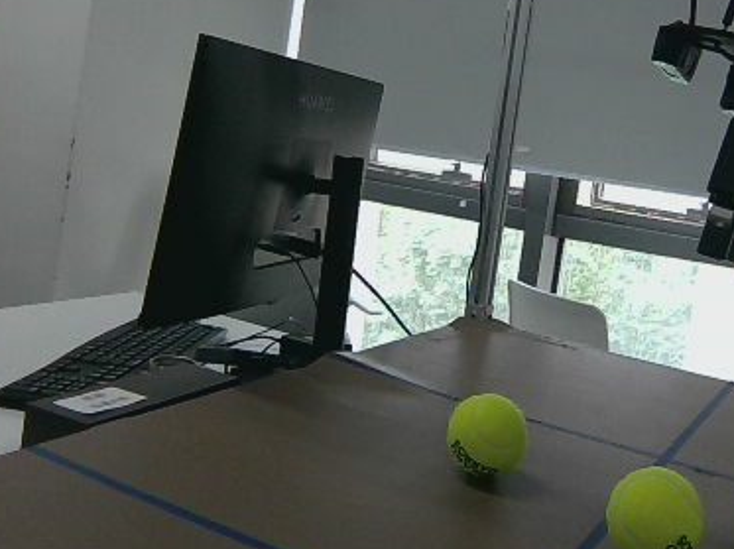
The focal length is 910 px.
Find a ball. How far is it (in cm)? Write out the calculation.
Location: (656, 514)
Endpoints: (607, 517), (703, 517)
Apparent size = 703 - 607 = 96 px
Physical size ≈ 6.7 cm
Depth = focal length × physical size / apparent size = 910 × 6.7 / 96 = 63.5 cm
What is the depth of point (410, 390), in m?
0.979
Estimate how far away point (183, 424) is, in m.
0.787
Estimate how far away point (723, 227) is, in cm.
66.7
